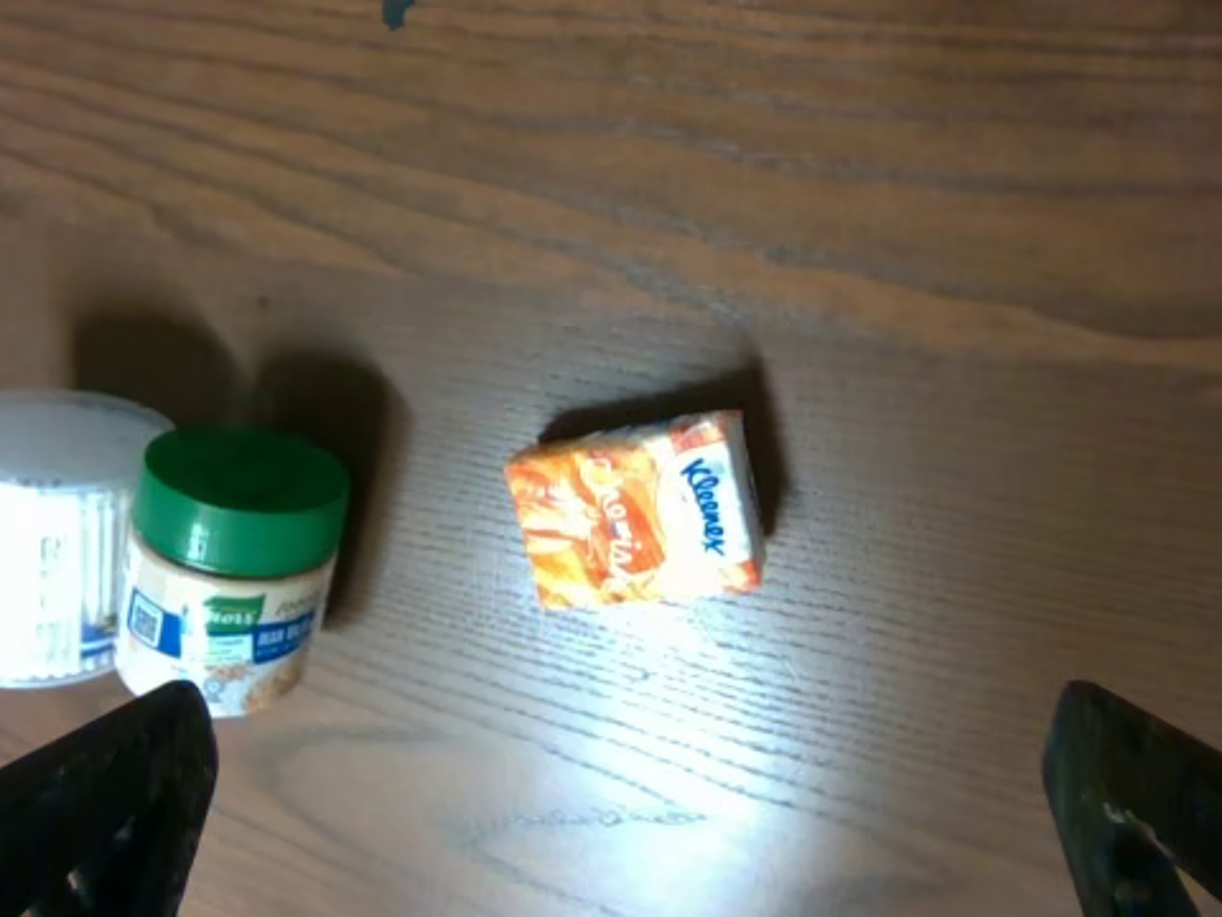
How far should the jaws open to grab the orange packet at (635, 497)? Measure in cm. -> Around 5.2 centimetres, I'd say.
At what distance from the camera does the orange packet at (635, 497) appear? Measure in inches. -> About 9.7 inches.
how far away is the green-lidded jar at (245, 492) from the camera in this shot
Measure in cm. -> About 26.0 centimetres from the camera.
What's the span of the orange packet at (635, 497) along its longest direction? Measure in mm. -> That's around 73 millimetres.
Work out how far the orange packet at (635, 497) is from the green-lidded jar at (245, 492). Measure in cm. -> About 12.3 centimetres.
